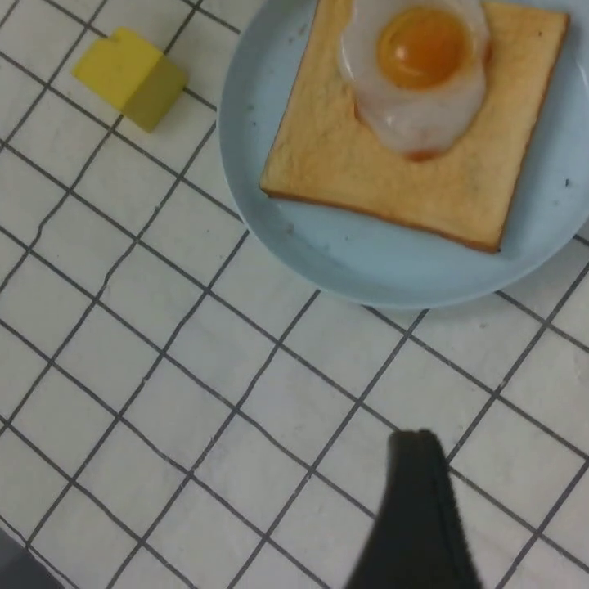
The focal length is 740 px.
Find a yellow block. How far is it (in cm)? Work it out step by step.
Pixel: (127, 70)
Opposite edges: (110, 103), (153, 46)
Apparent size = √((153 − 110)² + (103 − 46)²) = 71 px
True size ≈ 3.5 cm
Depth = focal length × true size ÷ apparent size = 740 × 3.5 ÷ 71 = 36.5 cm
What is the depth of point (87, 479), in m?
0.384
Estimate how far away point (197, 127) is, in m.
0.395
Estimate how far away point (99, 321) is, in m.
0.394
